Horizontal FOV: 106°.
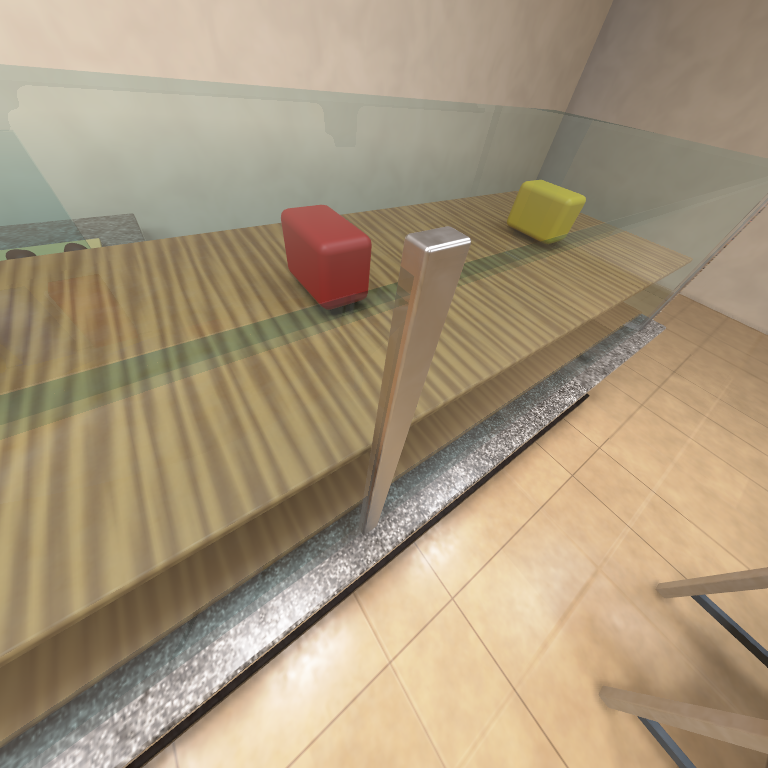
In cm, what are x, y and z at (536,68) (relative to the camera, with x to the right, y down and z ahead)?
(186.9, -386.6, 351.0)

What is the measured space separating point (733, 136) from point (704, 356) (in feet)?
9.420

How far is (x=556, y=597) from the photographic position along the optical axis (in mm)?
1714

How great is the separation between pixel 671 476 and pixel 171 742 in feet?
11.528

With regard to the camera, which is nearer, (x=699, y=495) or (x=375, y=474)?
(x=375, y=474)

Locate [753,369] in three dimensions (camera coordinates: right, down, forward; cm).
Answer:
(447.0, -17.5, 346.5)

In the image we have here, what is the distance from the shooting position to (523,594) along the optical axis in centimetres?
170.5

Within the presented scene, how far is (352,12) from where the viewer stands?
225.4cm

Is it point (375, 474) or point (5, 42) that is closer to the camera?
point (375, 474)

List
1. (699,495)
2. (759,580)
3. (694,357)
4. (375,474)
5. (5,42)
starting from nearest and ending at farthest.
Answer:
(375,474) → (759,580) → (5,42) → (699,495) → (694,357)

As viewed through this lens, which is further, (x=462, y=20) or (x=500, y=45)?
(x=500, y=45)

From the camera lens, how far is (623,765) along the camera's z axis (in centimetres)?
131.6

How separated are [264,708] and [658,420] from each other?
12.025 ft

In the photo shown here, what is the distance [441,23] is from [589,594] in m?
4.746

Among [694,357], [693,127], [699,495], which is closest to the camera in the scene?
[699,495]

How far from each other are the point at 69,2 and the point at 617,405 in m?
4.810

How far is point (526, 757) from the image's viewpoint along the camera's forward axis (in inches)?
51.15

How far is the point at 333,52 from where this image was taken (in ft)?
7.688

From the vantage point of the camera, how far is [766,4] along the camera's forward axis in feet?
10.410

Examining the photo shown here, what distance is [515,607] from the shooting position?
1.659 metres

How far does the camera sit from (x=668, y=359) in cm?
340.6

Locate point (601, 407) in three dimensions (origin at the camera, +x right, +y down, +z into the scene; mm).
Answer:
(2106, 228, 2773)

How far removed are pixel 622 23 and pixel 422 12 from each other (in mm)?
3835
